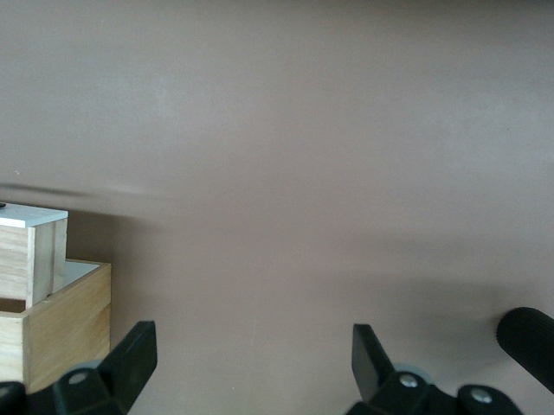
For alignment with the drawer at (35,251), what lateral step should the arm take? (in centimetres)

29.5 centimetres left

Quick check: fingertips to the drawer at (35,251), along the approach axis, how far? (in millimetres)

258 millimetres

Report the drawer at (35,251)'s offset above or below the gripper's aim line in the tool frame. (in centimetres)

2.4 centimetres down

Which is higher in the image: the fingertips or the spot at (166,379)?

the fingertips

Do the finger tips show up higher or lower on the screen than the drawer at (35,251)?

lower

